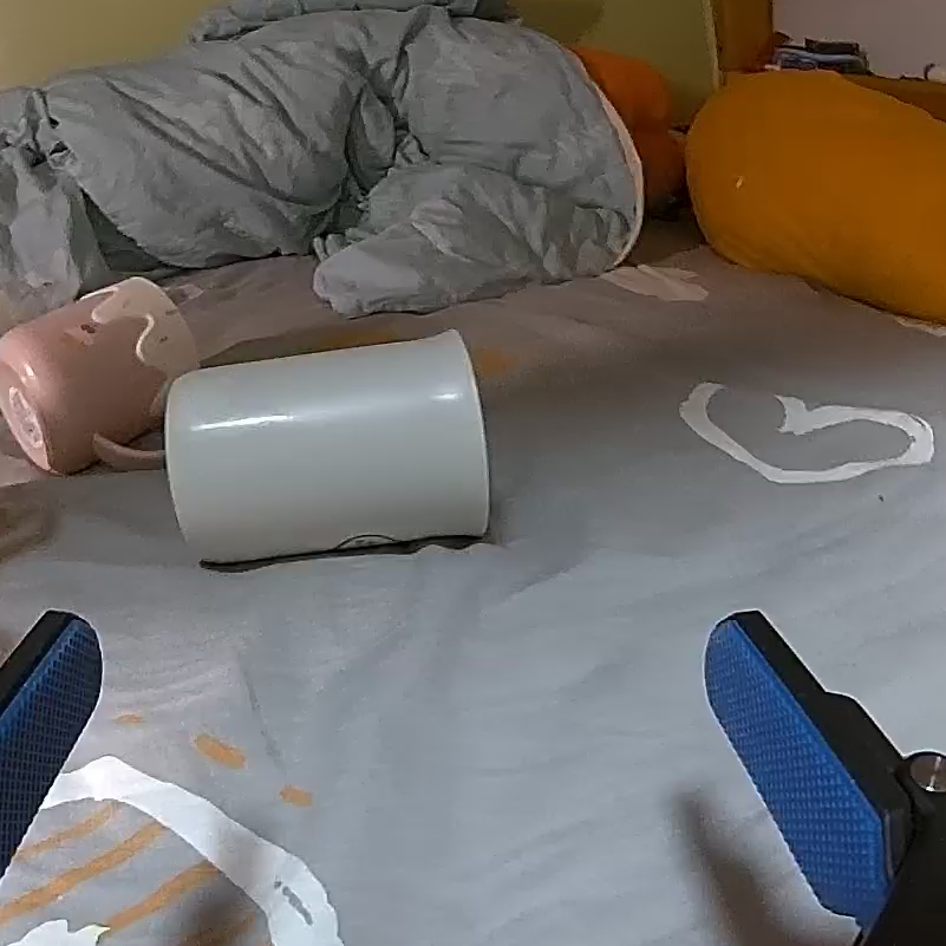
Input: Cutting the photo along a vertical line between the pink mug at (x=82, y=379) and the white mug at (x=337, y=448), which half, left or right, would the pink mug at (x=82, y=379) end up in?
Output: Left.
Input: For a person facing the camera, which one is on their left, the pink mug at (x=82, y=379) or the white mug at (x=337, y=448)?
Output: The white mug.
